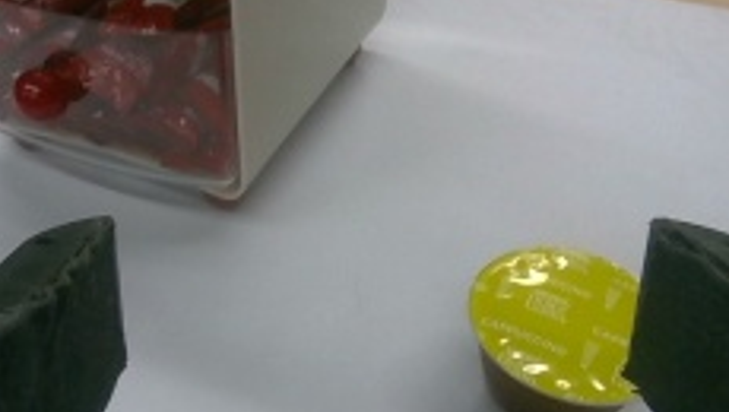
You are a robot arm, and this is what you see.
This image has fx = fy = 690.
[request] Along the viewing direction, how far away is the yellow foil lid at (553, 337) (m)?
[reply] 0.179 m
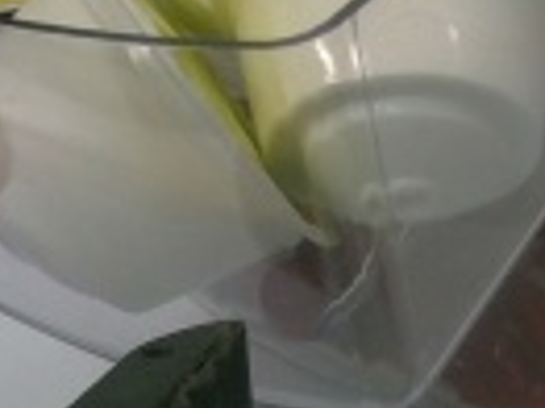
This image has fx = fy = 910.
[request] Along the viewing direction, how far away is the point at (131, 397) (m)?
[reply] 0.082 m
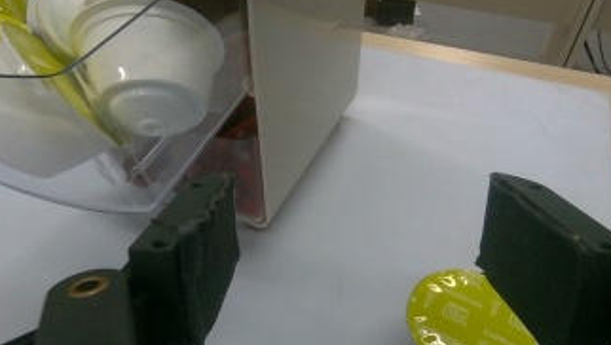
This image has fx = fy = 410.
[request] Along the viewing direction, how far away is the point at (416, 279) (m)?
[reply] 0.229 m
